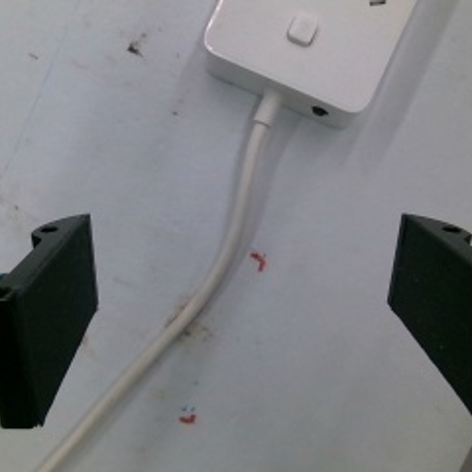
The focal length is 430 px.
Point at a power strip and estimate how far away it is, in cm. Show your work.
Location: (309, 48)
Opposite edges: (209, 62), (386, 62)
Span in pixels = 386 - 209 = 177 px
Actual span ≈ 8.5 cm
Distance from the camera = focal length · actual span / span in pixels = 430 · 8.5 / 177 = 20.6 cm
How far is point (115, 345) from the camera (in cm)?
24.1
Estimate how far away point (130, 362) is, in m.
0.240
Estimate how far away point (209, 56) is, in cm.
21.1
